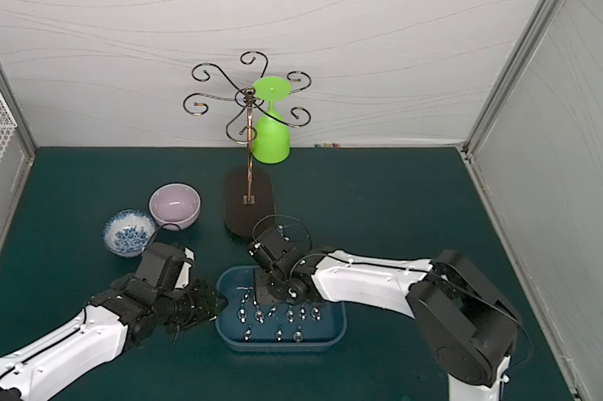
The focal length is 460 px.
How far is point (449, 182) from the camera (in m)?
1.16
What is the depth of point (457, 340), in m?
0.50
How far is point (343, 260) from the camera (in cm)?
65.6
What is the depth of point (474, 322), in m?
0.51
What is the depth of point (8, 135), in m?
0.80
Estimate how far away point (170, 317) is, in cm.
72.6
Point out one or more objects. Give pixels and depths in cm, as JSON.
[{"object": "pink ceramic bowl", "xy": [173, 206], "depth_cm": 107.0}, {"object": "green plastic goblet", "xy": [271, 134], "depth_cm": 94.7}, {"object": "blue plastic storage box", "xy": [247, 322], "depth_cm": 91.2}, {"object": "copper cup tree stand", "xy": [251, 190], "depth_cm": 107.8}, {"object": "blue floral ceramic bowl", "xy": [130, 232], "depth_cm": 105.3}]
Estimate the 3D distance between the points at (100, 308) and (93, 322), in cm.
3.6
